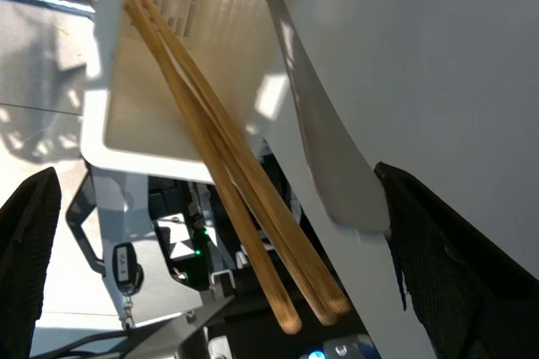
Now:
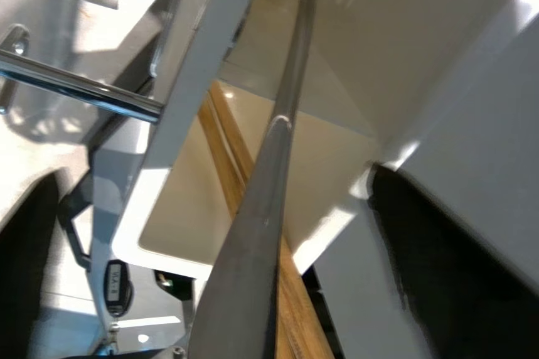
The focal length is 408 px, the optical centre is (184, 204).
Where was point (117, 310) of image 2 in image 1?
[129, 289]
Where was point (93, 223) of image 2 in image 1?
[100, 224]
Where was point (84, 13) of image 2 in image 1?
[63, 31]
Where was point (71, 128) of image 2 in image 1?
[69, 144]
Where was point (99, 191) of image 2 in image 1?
[101, 192]
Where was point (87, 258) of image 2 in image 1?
[101, 263]
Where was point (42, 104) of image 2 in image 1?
[38, 125]
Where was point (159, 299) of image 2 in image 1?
[177, 293]
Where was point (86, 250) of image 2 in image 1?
[99, 255]
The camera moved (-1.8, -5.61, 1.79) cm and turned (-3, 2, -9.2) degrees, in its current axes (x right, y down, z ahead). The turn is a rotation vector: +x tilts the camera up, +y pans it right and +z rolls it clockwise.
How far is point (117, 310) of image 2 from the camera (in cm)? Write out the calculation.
In image 1: (129, 289)
Lens distortion: small
With the camera's turn undone = (129, 289) rotated by (3, -2, 9.2) degrees = (104, 256)
Parallax in y = 256 − 310 = -54 px
Pixels from centre = 256 − 204 = 52 px
Depth = (focal length × move down − pixels from centre × move ahead) / parallax = (408 × (-5.61) − 52 × 1.79) / (-54) = (-2288.88 − 93.08) / (-54) = -2381.96 / (-54) = 44.1 cm
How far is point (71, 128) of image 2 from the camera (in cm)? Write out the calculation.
In image 1: (69, 144)
Lens distortion: small
With the camera's turn undone = (69, 144) rotated by (3, -2, 9.2) degrees = (65, 102)
Parallax in y = 102 − 128 = -26 px
Pixels from centre = 102 − 204 = -102 px
Depth = (focal length × move down − pixels from centre × move ahead) / parallax = (408 × (-5.61) − (-102) × 1.79) / (-26) = (-2288.88 − (-182.58)) / (-26) = -2106.3 / (-26) = 81.0 cm
